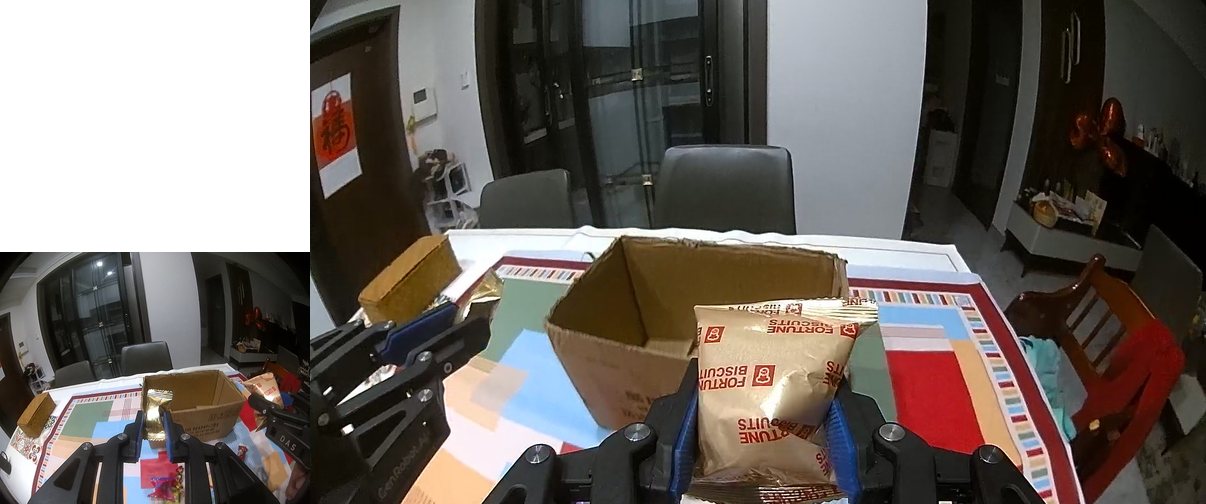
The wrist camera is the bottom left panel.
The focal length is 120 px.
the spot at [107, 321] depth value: 1.24 metres
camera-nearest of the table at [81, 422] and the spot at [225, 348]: The table at [81, 422]
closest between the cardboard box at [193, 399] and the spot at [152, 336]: The cardboard box at [193, 399]
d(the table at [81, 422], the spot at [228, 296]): 2.95 metres
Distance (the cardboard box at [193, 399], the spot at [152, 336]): 1.07 metres
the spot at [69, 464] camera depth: 0.04 metres
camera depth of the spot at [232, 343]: 2.04 metres
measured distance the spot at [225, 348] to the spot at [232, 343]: 0.34 metres
